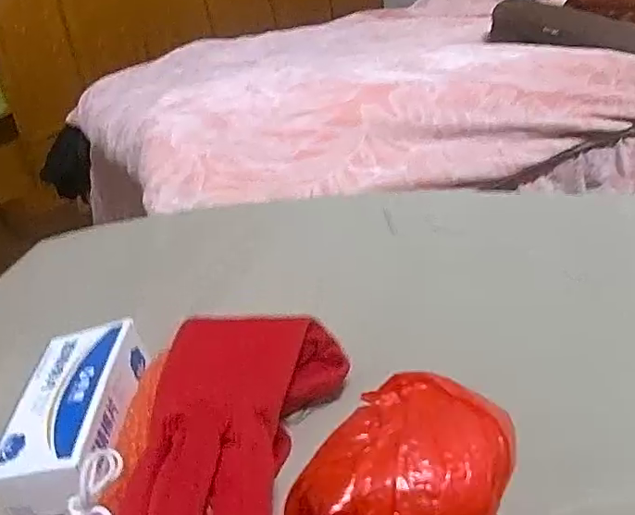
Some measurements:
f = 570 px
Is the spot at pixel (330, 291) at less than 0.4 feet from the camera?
no

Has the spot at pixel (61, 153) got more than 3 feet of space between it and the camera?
yes

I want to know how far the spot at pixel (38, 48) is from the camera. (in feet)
About 8.4 feet from the camera.

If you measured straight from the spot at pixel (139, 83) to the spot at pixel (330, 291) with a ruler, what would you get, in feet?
It's about 4.2 feet.

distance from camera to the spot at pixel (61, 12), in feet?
Estimated at 8.4 feet.

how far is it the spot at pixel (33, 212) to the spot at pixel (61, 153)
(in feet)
Just about 4.8 feet.

